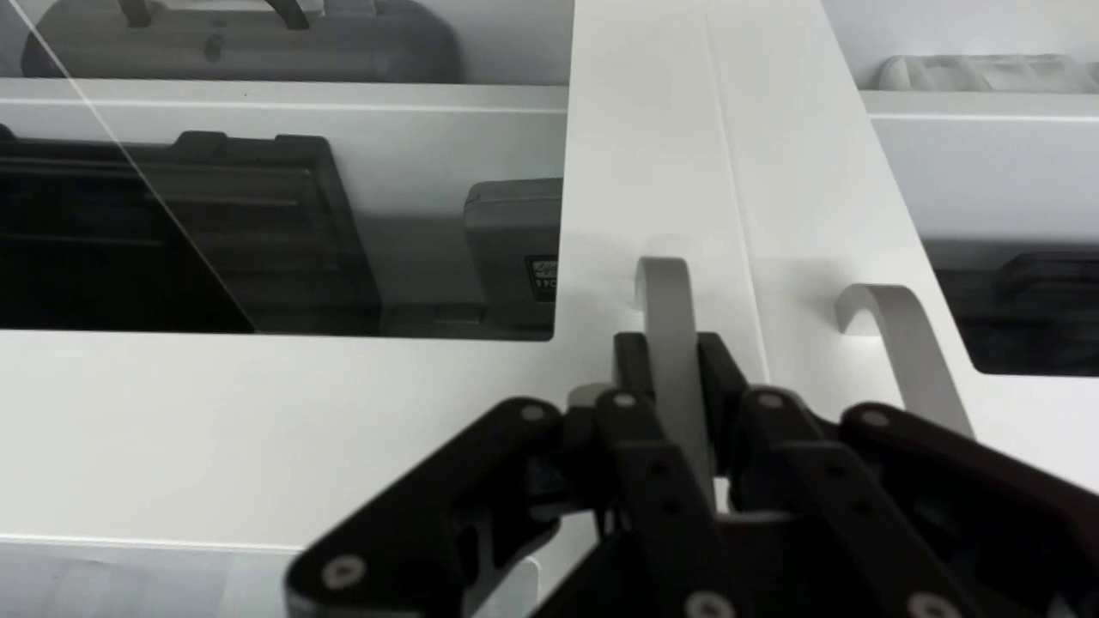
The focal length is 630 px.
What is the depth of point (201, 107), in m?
0.38
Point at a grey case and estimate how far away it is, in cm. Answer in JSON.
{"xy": [513, 207], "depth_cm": 39.5}
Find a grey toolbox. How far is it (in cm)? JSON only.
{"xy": [124, 39], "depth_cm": 49.1}
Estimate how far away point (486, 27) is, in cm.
54.7
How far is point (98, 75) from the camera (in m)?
0.49
